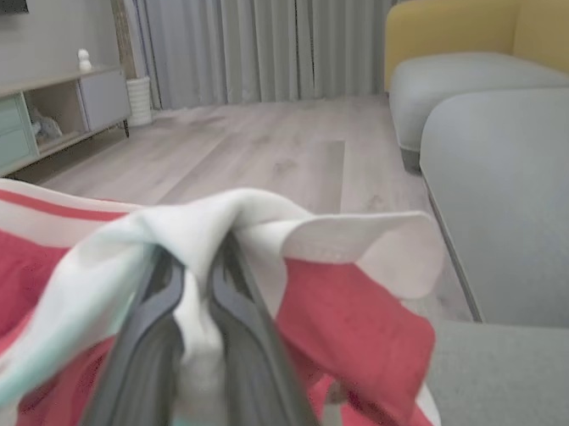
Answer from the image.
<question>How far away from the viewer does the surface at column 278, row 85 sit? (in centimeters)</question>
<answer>364.1 cm, roughly.</answer>
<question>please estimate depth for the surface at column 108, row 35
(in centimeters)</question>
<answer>It's roughly 300.5 cm from the lens.</answer>
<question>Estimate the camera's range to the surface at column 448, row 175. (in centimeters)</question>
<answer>112.4 cm.</answer>
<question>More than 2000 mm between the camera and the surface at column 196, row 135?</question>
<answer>Yes</answer>
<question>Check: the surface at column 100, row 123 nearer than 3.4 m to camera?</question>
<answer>Yes</answer>
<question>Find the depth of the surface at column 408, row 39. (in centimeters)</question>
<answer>Maybe 276.1 cm.</answer>
